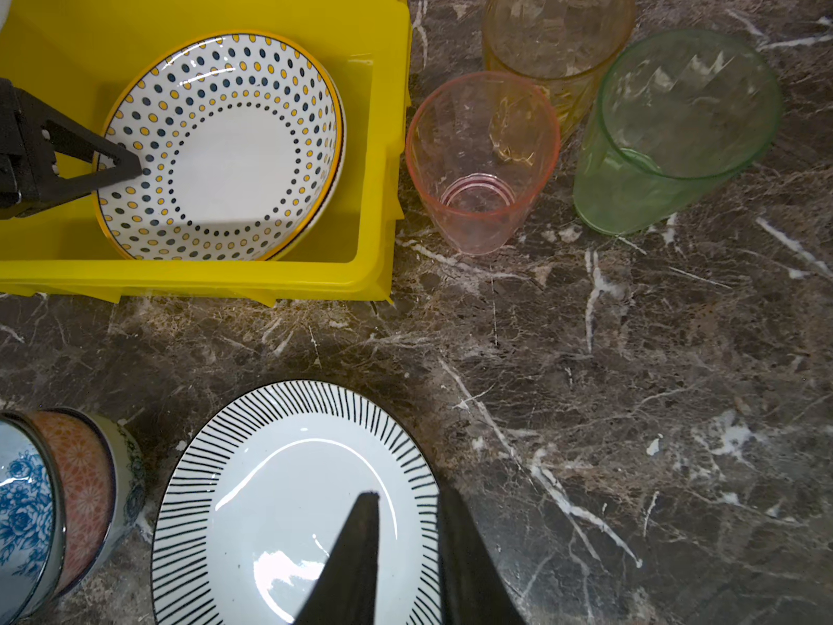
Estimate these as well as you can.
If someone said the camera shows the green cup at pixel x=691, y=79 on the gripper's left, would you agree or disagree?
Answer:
disagree
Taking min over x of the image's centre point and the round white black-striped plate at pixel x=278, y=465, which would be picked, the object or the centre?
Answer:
the object
